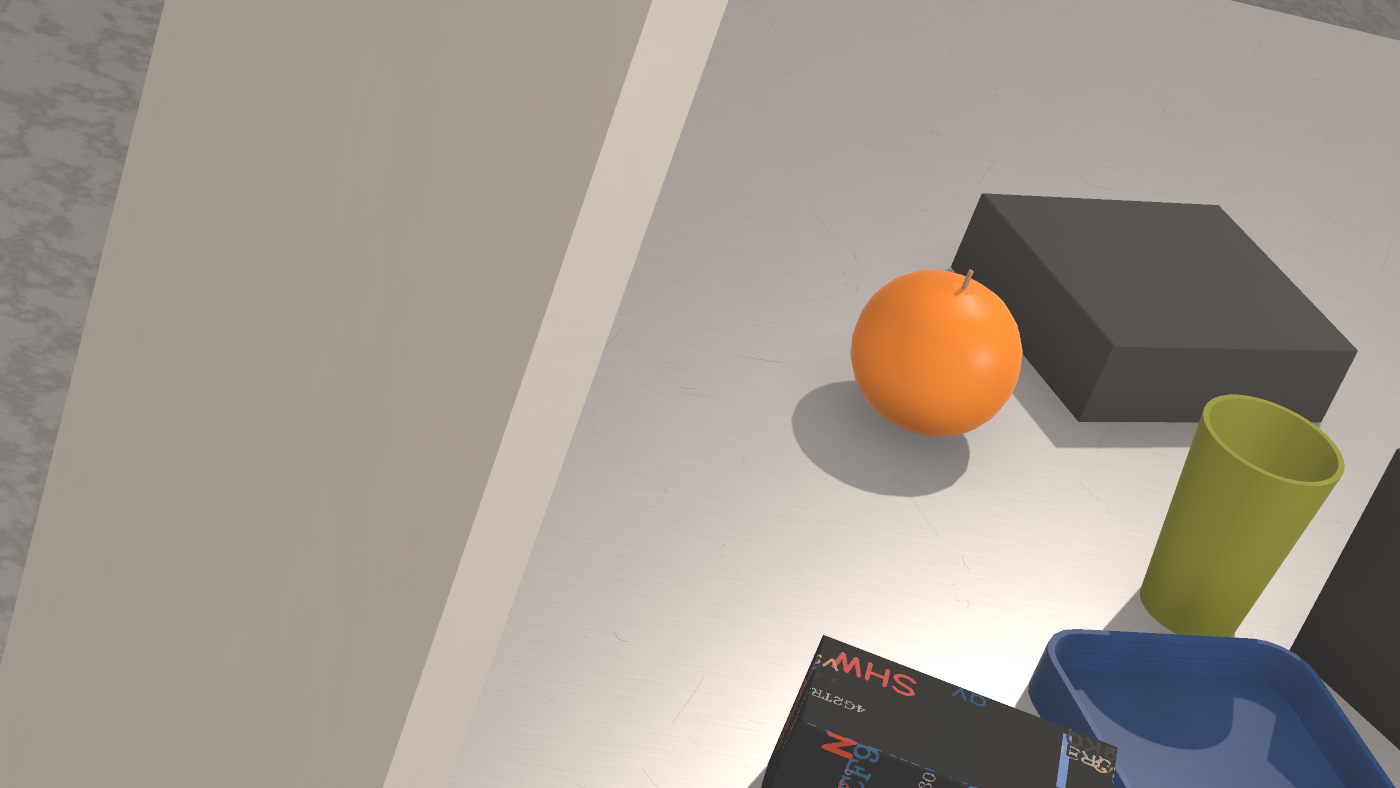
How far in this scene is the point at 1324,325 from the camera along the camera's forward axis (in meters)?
1.61

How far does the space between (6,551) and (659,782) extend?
1516mm

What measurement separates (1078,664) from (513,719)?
286 millimetres

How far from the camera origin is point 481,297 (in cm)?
93.4

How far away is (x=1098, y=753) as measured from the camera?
1177 millimetres

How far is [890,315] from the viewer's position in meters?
1.44

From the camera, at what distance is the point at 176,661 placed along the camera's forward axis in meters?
1.42

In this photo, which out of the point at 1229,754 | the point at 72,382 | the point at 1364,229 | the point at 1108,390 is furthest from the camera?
the point at 72,382

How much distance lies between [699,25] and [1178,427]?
2.658ft

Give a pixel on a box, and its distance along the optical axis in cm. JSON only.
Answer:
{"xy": [1151, 308], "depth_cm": 156.1}

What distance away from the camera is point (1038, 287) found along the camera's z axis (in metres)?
1.57

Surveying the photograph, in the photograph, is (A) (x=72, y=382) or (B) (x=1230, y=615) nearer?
(B) (x=1230, y=615)

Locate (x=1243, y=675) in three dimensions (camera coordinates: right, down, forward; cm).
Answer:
(25.0, 13.0, 138.1)

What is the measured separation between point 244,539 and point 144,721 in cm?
23.4

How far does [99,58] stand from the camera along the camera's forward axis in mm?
3356

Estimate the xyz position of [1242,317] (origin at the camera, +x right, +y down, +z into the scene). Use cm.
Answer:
(28.7, -4.0, 158.6)

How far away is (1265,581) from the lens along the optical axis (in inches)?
54.66

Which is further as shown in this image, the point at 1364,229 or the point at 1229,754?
the point at 1364,229
